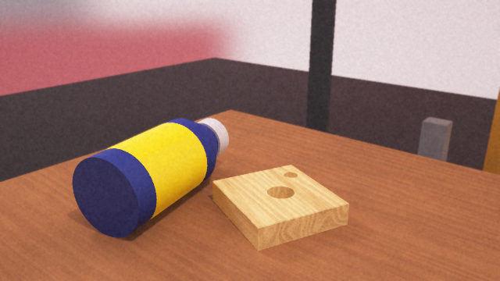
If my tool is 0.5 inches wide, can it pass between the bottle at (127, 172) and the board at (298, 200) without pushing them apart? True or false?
false

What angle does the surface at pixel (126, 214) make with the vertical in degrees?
0

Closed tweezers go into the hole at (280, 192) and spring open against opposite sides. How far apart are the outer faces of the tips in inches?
0.7

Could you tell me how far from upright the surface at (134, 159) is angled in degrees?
59

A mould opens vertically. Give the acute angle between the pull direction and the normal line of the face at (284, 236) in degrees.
90

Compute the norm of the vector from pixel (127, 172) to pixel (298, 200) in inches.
4.0

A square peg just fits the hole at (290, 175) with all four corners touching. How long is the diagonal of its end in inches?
0.4

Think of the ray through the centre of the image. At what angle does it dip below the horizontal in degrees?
20

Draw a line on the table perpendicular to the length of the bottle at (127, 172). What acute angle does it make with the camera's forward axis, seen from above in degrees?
63

